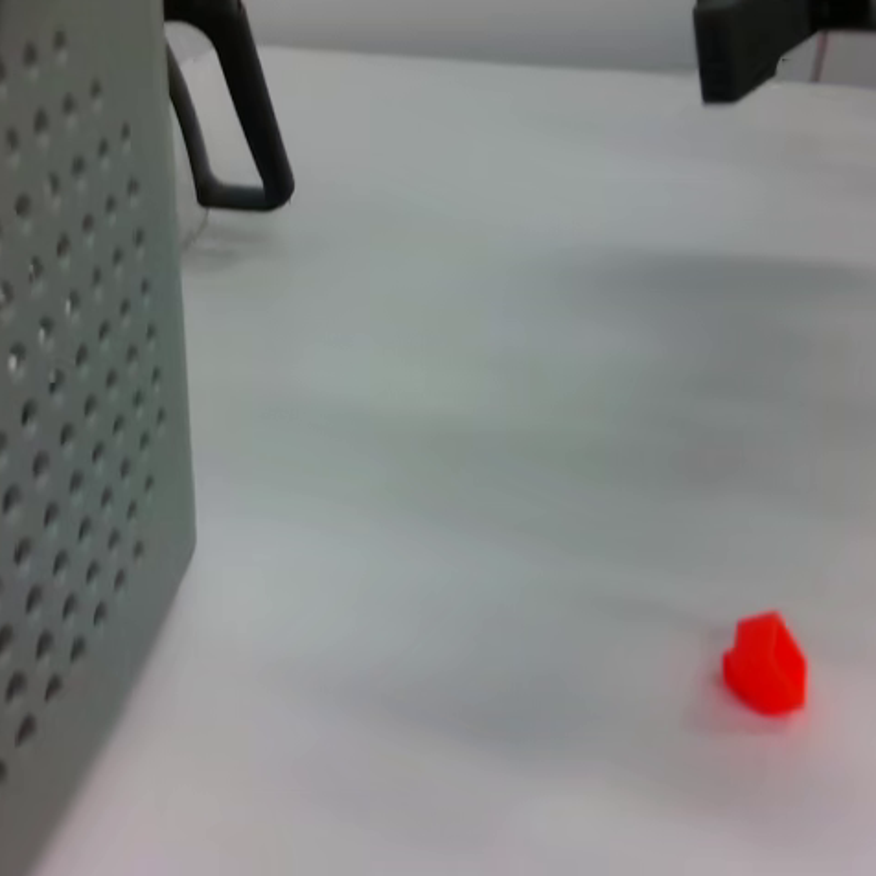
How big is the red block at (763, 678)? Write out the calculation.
True size ≈ 2.3 cm
Endpoints: (763, 611), (763, 716)
Size in pixels = 716 - 611 = 105 px
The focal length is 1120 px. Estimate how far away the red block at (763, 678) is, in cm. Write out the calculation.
Distance = focal length * true size / size in pixels = 1120 * 2.3 / 105 = 24.5 cm
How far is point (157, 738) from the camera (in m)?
0.24
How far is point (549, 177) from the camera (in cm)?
54.0
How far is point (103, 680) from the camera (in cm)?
22.2
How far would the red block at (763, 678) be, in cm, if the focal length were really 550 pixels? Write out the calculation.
Distance = focal length * true size / size in pixels = 550 * 2.3 / 105 = 12.0 cm
